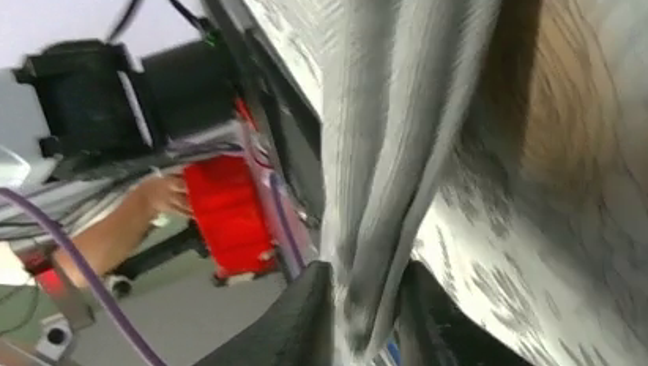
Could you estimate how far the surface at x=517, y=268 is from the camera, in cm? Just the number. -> 14.0
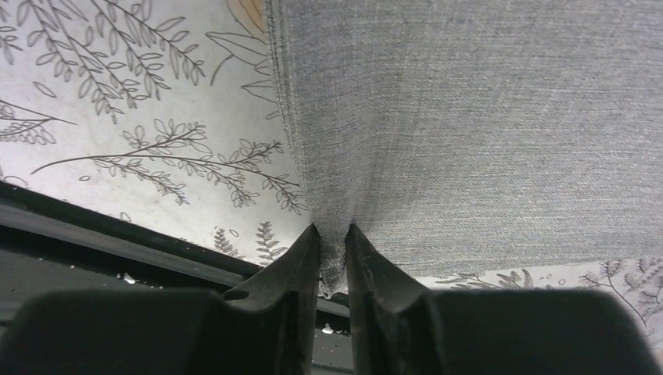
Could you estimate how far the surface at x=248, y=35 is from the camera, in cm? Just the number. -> 9.5
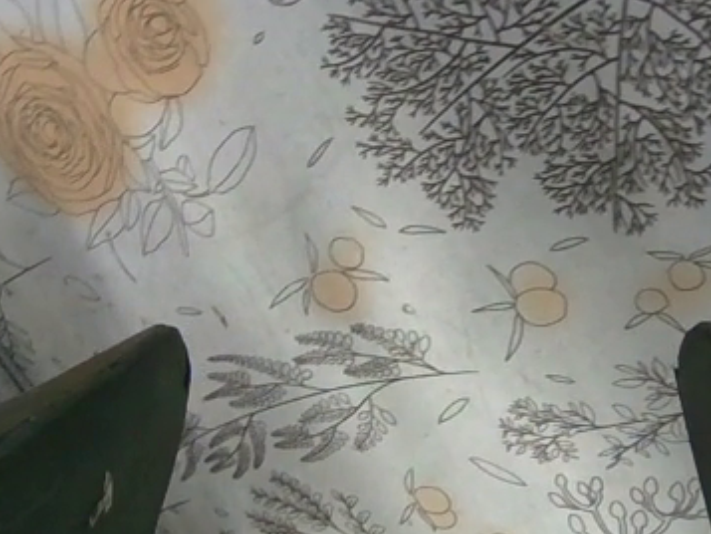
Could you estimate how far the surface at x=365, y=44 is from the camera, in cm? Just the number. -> 16.5
